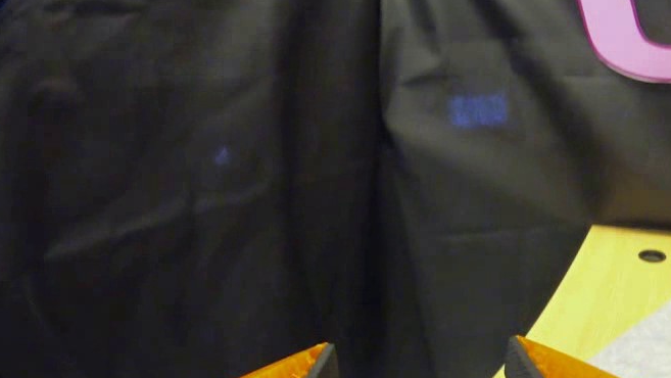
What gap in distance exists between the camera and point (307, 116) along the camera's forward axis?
1.545ft

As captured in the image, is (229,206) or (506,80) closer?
(229,206)

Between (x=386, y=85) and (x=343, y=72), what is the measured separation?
0.493 ft

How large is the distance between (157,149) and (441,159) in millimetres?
516

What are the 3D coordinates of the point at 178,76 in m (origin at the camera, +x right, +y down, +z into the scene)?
(-0.194, -0.148, 0.335)

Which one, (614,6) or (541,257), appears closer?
(614,6)

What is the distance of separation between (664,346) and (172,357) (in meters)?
0.573

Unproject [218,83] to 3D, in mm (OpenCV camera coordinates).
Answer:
(-152, -145, 369)

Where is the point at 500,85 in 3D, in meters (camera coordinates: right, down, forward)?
(0.308, -0.236, 0.546)

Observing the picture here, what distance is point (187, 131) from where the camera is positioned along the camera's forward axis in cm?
34.6

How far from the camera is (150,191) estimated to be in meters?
0.317

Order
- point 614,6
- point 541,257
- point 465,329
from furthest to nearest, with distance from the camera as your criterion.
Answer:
point 465,329 → point 541,257 → point 614,6

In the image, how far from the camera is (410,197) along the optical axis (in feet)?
2.244

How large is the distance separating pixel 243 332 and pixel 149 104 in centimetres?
32.1

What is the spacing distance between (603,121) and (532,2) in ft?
0.999

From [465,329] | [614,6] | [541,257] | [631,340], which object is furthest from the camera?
[465,329]

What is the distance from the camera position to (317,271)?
1.541 feet

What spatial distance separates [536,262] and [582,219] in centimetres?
14.6

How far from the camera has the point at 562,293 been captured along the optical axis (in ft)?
1.200

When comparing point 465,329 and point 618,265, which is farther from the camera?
point 465,329

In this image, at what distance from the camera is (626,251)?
0.410 m

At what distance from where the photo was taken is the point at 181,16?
0.325 m

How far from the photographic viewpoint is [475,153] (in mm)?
602
